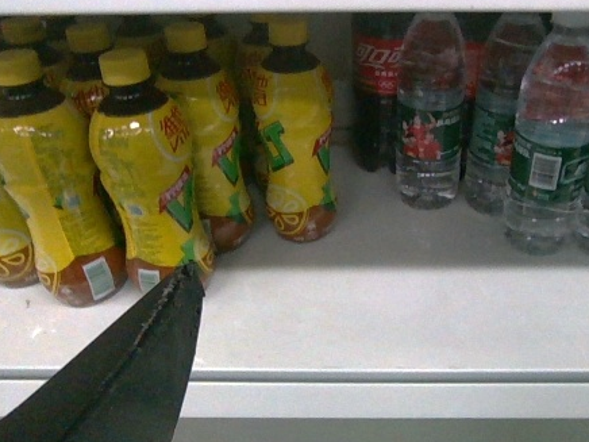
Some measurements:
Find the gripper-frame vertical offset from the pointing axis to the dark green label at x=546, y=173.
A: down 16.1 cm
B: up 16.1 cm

A

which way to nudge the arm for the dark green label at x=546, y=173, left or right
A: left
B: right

B

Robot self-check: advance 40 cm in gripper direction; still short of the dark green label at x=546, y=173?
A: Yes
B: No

B

